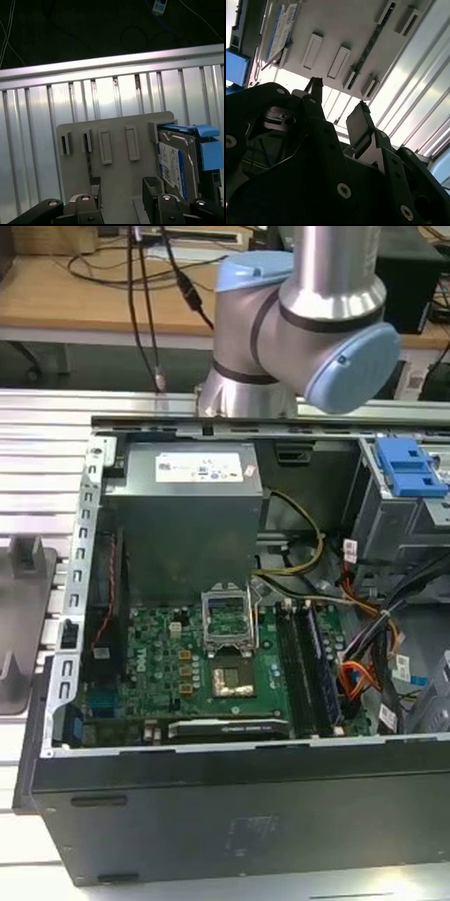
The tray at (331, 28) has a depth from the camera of 27 cm.
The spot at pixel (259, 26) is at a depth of 14 cm.
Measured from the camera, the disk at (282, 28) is 20 cm away.
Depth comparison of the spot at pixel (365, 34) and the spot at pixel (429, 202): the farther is the spot at pixel (365, 34).
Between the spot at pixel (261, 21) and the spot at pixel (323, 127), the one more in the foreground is the spot at pixel (323, 127).
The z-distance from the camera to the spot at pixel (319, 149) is 8 cm.
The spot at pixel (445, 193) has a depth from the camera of 10 cm.
